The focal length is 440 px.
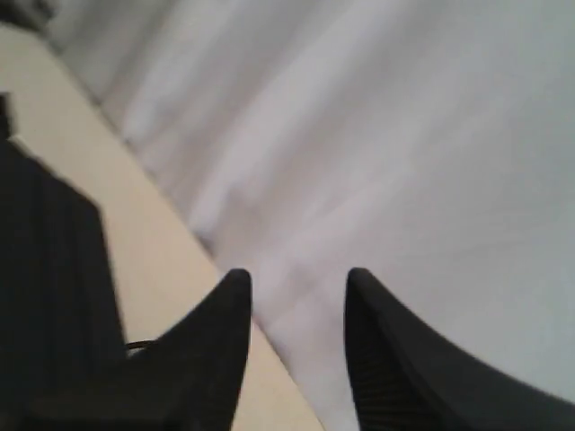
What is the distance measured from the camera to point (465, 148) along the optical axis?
1.691 feet

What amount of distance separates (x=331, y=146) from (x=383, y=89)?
9.6cm

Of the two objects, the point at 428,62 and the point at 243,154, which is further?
the point at 243,154

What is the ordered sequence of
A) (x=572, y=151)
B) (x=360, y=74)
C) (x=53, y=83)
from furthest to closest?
(x=53, y=83)
(x=360, y=74)
(x=572, y=151)

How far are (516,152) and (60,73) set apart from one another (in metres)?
0.79

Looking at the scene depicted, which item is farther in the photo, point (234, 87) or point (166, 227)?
point (166, 227)

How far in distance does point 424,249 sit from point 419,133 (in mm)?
140

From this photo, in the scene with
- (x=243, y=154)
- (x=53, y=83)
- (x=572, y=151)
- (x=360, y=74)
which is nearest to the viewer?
(x=572, y=151)

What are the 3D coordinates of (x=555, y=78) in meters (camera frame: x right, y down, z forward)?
(0.290, -0.128, 0.481)

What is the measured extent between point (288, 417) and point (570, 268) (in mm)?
397

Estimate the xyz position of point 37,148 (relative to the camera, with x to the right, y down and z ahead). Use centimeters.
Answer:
(-35.1, -6.9, 63.1)

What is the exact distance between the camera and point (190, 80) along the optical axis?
66.2 cm

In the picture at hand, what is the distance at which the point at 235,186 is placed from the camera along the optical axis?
2.132ft

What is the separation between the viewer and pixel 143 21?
711mm

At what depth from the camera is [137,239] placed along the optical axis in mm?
641

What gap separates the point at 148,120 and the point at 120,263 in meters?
0.24

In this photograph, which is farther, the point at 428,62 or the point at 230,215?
the point at 230,215

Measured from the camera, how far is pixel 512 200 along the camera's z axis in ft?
1.63

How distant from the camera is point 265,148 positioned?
621 millimetres

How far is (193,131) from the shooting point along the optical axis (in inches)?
26.28

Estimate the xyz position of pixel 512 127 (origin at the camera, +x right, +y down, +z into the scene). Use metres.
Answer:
(0.251, -0.077, 0.496)

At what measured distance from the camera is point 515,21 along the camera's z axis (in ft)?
1.62

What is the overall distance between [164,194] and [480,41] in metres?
0.50
